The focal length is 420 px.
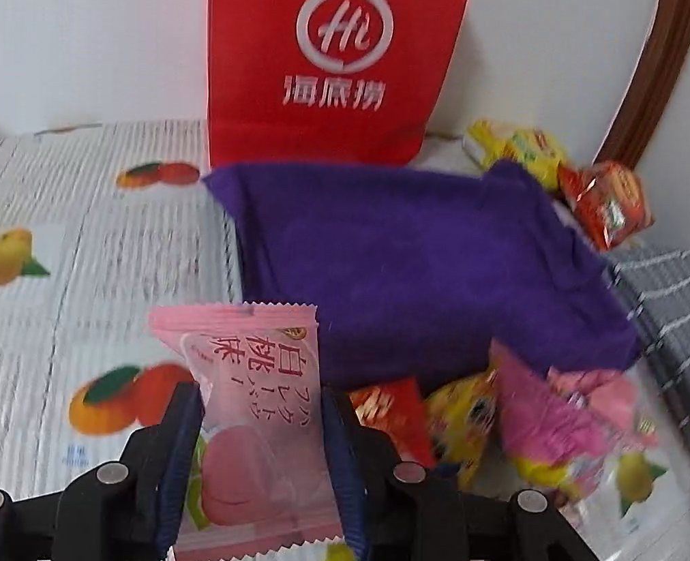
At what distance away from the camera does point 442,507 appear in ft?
0.222

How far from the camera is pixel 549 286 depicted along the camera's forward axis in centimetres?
37.1

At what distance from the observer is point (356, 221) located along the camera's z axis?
36.6 centimetres

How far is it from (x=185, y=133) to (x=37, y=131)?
0.193 metres

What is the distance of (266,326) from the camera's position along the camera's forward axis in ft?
0.376

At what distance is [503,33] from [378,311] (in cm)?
42.6

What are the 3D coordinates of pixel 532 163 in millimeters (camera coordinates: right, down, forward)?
(233, -139, 463)

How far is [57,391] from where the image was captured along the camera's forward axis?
0.670 feet

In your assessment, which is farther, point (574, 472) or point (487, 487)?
point (487, 487)

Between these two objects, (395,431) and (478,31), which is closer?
(395,431)

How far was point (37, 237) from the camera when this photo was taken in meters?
0.276

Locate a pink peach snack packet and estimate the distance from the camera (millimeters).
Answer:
(249, 414), 102 millimeters

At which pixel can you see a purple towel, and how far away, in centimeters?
(410, 258), 35.0 centimeters

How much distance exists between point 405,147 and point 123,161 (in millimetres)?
293

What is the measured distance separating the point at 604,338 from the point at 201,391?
321 millimetres

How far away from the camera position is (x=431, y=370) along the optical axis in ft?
0.790

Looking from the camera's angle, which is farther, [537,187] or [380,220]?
[537,187]

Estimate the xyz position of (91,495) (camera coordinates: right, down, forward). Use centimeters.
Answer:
(-4.4, 3.9, 5.8)

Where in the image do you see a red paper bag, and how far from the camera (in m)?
(334, 39), 0.313 m

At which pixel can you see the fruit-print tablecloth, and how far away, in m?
[7,359], 0.205 m

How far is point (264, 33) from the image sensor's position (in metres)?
0.295
